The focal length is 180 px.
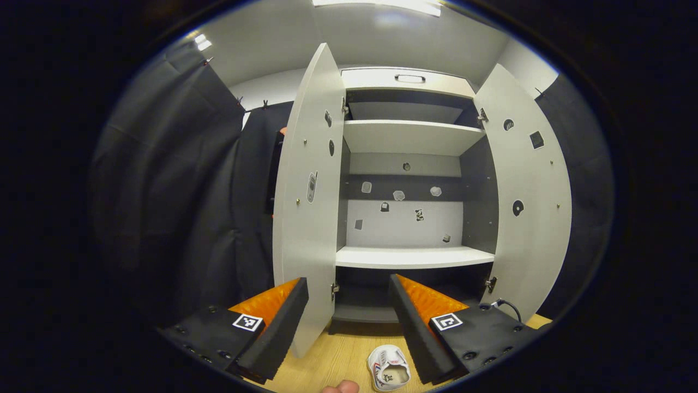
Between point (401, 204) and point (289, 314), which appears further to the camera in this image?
point (401, 204)

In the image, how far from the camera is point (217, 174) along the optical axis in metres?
0.77

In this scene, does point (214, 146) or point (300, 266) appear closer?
point (300, 266)

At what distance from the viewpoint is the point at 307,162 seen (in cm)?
25.7

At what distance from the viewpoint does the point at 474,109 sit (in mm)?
425

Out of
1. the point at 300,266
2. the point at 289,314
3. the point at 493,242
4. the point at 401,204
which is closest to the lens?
the point at 289,314

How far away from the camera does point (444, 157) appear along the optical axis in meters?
0.69

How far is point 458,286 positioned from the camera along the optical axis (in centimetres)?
50.9

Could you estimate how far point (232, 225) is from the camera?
83.2 cm

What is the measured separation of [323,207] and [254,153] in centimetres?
91.6

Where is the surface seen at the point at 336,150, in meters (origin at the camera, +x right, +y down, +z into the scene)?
(-0.031, -0.138, 0.418)

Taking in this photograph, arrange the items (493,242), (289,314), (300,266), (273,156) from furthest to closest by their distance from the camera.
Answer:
(273,156) > (493,242) > (300,266) > (289,314)

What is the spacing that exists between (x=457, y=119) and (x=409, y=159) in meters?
0.33

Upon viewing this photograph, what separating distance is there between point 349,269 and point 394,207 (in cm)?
35.1

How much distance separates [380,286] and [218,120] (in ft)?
4.22

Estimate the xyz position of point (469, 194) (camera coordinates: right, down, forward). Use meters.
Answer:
(0.488, -0.023, 0.579)

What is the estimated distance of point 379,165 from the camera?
747mm

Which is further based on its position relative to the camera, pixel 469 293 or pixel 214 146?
pixel 214 146

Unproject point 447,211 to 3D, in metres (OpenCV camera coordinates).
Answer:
(0.428, 0.061, 0.662)

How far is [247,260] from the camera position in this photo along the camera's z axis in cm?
84.9

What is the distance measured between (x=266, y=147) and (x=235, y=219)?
1.821 feet

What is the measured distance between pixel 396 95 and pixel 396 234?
24.94 inches

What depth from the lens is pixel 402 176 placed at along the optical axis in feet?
2.37
